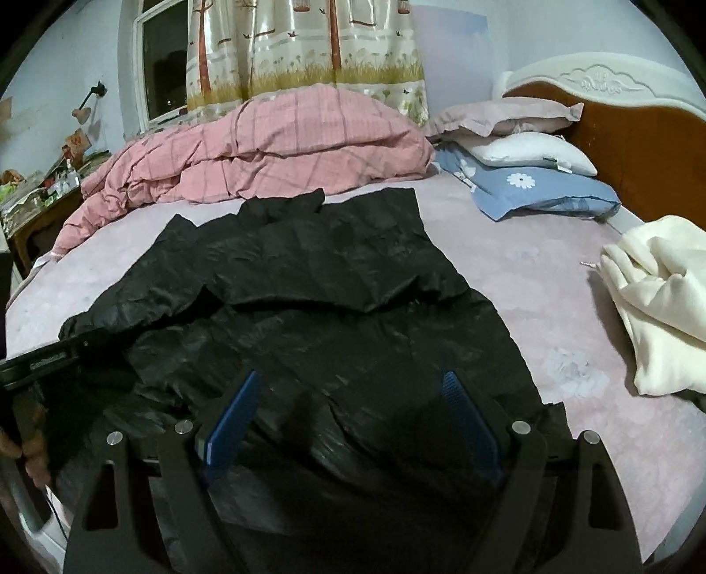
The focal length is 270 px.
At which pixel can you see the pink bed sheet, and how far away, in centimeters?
(529,274), 31.4 centimeters

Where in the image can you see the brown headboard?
[639, 146]

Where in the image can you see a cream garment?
[662, 300]

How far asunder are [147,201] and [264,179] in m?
0.585

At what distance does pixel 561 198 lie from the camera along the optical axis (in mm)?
423

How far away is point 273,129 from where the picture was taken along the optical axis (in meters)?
0.537

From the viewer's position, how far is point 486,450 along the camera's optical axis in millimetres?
67

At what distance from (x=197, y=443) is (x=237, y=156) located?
2.442ft

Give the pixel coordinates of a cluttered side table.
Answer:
(39, 198)

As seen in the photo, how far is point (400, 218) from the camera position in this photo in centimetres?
35.8

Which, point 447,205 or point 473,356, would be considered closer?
point 473,356

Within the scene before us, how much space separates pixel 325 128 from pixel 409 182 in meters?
0.247

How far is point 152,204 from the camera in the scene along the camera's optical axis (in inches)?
30.35

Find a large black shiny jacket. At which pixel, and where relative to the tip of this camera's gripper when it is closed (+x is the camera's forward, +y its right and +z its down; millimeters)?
[318, 300], offset (120, -33, -34)

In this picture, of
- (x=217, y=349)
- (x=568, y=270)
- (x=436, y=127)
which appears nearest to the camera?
(x=217, y=349)

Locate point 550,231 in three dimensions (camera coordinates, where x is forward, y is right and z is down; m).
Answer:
(0.407, 0.380, -0.128)

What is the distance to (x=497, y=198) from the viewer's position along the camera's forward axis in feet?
1.503

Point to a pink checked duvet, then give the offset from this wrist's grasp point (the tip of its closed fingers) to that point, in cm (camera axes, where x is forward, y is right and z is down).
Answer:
(264, 149), offset (43.0, -21.4, -39.4)

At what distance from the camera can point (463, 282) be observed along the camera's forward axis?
26.6 cm

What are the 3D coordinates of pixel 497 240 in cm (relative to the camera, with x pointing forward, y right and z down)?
(39.1, 23.6, -9.4)

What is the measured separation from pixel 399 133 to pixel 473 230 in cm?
34.5

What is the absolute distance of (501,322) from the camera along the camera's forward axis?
8.81 inches

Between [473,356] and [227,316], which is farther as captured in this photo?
[227,316]
